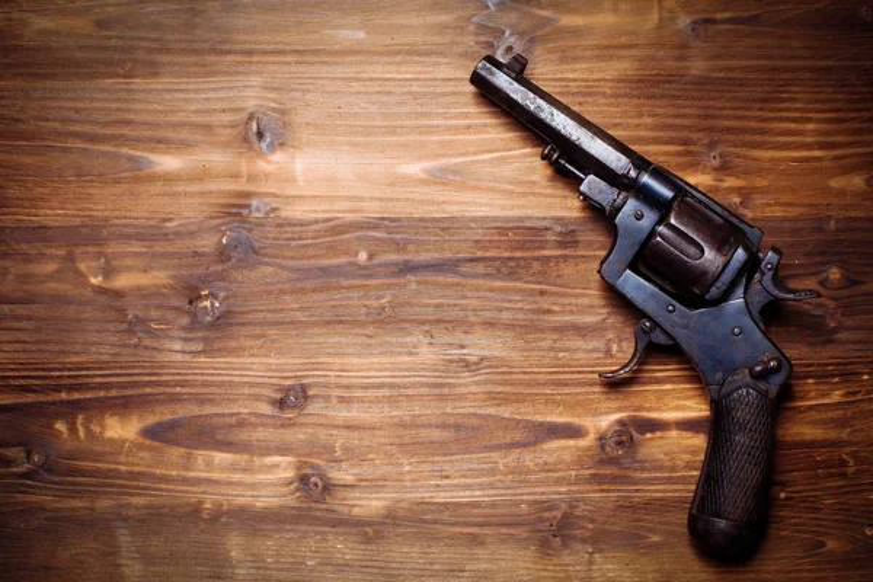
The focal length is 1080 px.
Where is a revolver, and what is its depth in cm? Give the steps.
Position in the image: (680, 299)
Edges: (518, 54), (763, 534)
Span in pixels = sqrt((763 - 518)^2 + (534 - 54)^2) = 539 px
True span ≈ 26.5 cm
Depth = focal length * true span / span in pixels = 1080 * 26.5 / 539 = 53.1 cm
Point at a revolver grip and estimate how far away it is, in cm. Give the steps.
Position in the image: (735, 470)
Edges: (722, 557), (747, 371)
Span in pixels = sqrt((747 - 722)^2 + (557 - 371)^2) = 188 px
True span ≈ 9.2 cm
Depth = focal length * true span / span in pixels = 1080 * 9.2 / 188 = 52.9 cm
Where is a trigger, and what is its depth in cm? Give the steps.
Position in the image: (640, 345)
Edges: (608, 379), (658, 328)
Span in pixels = sqrt((658 - 608)^2 + (379 - 328)^2) = 71 px
True span ≈ 3.6 cm
Depth = focal length * true span / span in pixels = 1080 * 3.6 / 71 = 54.8 cm
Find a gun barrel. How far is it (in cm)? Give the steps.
Position in the image: (557, 122)
Edges: (477, 64), (636, 181)
Span in pixels = sqrt((636 - 477)^2 + (181 - 64)^2) = 197 px
True span ≈ 9.9 cm
Depth = focal length * true span / span in pixels = 1080 * 9.9 / 197 = 54.3 cm
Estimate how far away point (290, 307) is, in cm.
57.5
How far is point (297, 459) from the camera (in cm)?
57.3
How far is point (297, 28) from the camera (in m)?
0.574
